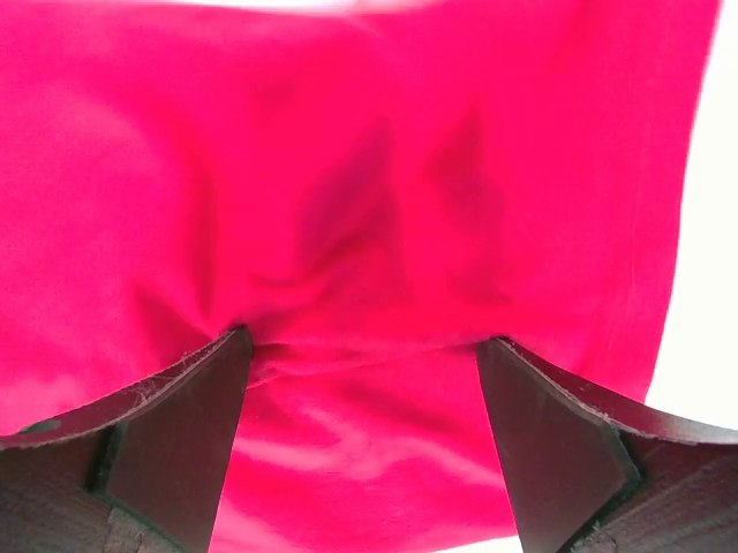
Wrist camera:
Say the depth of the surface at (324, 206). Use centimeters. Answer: Estimated at 13.1 cm.
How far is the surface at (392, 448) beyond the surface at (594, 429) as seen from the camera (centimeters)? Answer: Around 8.4 cm deeper.
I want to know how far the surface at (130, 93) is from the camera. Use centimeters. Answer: Roughly 12.2 cm from the viewpoint.
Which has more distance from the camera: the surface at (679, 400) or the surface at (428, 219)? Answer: The surface at (679, 400) is more distant.
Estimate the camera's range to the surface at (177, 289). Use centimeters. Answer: Estimated at 13.7 cm.
